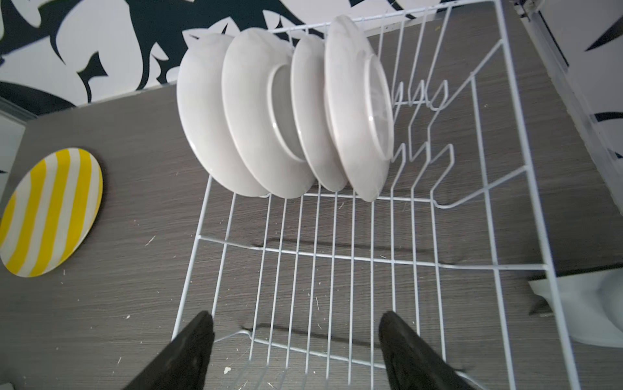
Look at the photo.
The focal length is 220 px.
[request] What translation, sideways and vertical only, points the jaws at the larger plate at 258,57? Reply in plain English.
[reply] Before approaching the larger plate at 258,57, the arm must first move 2.1 in left and 4.3 in up.
[request] Under 21 in from my fingertips to the cream-white smaller plate at 308,58? (yes/no)
[reply] Yes.
[request] Is the larger plate at 258,57 beyond where the jaws end up after a 4.2 in advance along their pointing direction? (yes/no)
[reply] Yes.
